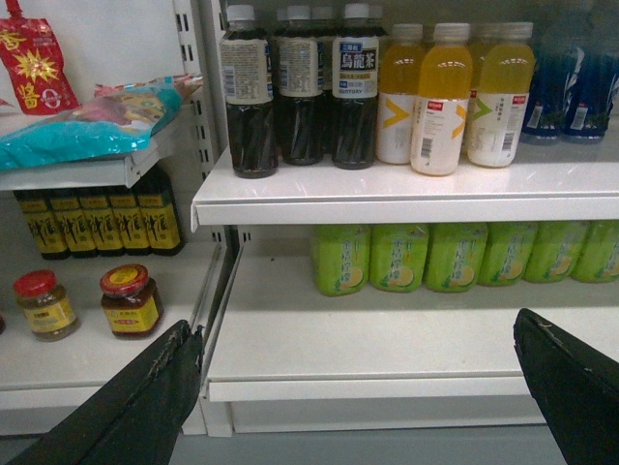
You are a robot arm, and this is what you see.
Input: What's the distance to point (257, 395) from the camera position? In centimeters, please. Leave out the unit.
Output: 57.7
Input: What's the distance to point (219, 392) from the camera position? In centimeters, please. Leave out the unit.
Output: 57.5
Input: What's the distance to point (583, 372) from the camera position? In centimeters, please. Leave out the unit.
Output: 7.6
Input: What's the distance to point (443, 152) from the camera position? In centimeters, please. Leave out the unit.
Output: 51.5
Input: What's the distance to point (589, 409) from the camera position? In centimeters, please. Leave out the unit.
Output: 7.6
